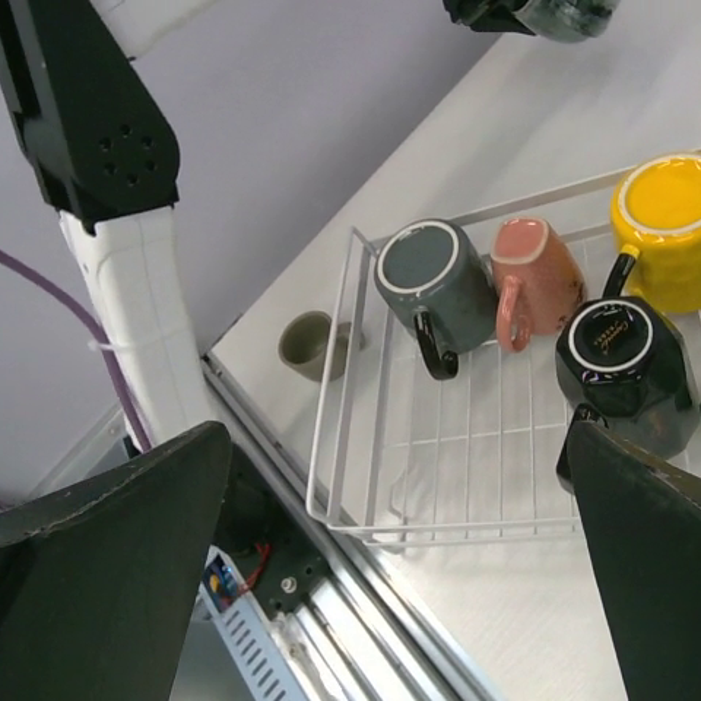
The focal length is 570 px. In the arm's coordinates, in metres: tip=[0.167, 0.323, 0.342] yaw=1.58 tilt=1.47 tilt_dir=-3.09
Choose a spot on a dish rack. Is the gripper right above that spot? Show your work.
Dish rack: at (422, 463)
Spot straight below the gripper: (600, 620)
Offset right in the picture ≈ -0.132 m
Offset up in the picture ≈ 0.138 m
Picture right, in the arm's axes = (cos(yaw), sin(yaw)) = (cos(1.58), sin(1.58)) = (-0.009, 1.000)
Picture up, in the arm's axes = (-sin(yaw), cos(yaw)) = (-1.000, -0.009)
Move = offset right × picture right + offset up × picture up = -0.132 × (-0.009, 1.000) + 0.138 × (-1.000, -0.009) = (-0.137, -0.133) m
Target = tip + move = (0.167, 0.323) + (-0.137, -0.133) = (0.030, 0.190) m
Distance to move = √((-0.137)² + (-0.133)²) = 0.191 m
Lined up (within 0.02 m)? 0.191 ≥ 0.02, so no
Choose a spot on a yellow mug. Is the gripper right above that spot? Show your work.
Yellow mug: at (676, 208)
Spot straight below the gripper: (600, 620)
Offset right in the picture ≈ 0.112 m
Offset up in the picture ≈ 0.223 m
Picture right, in the arm's axes = (cos(yaw), sin(yaw)) = (cos(1.58), sin(1.58)) = (-0.009, 1.000)
Picture up, in the arm's axes = (-sin(yaw), cos(yaw)) = (-1.000, -0.009)
Move = offset right × picture right + offset up × picture up = 0.112 × (-0.009, 1.000) + 0.223 × (-1.000, -0.009) = (-0.224, 0.110) m
Target = tip + move = (0.167, 0.323) + (-0.224, 0.110) = (-0.057, 0.433) m
Distance to move = √((-0.224)² + 0.110²) = 0.250 m
Lined up (within 0.02 m)? 0.250 ≥ 0.02, so no
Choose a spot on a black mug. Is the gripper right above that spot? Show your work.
Black mug: at (621, 358)
Spot straight below the gripper: (600, 620)
Offset right in the picture ≈ 0.056 m
Offset up in the picture ≈ 0.108 m
Picture right, in the arm's axes = (cos(yaw), sin(yaw)) = (cos(1.58), sin(1.58)) = (-0.009, 1.000)
Picture up, in the arm's axes = (-sin(yaw), cos(yaw)) = (-1.000, -0.009)
Move = offset right × picture right + offset up × picture up = 0.056 × (-0.009, 1.000) + 0.108 × (-1.000, -0.009) = (-0.109, 0.055) m
Target = tip + move = (0.167, 0.323) + (-0.109, 0.055) = (0.058, 0.378) m
Distance to move = √((-0.109)² + 0.055²) = 0.122 m
Lined up (within 0.02 m)? 0.122 ≥ 0.02, so no
